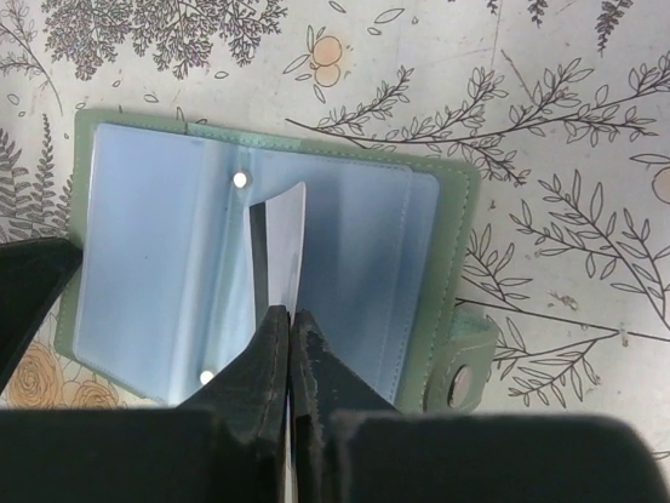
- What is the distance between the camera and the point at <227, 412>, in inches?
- I'd say 3 inches.
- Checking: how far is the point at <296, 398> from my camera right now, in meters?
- Looks like 0.09 meters.
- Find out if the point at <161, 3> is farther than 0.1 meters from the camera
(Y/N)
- Y
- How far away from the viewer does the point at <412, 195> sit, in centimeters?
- Roughly 16 centimeters from the viewpoint.
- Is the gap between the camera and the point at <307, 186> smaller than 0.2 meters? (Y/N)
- Y
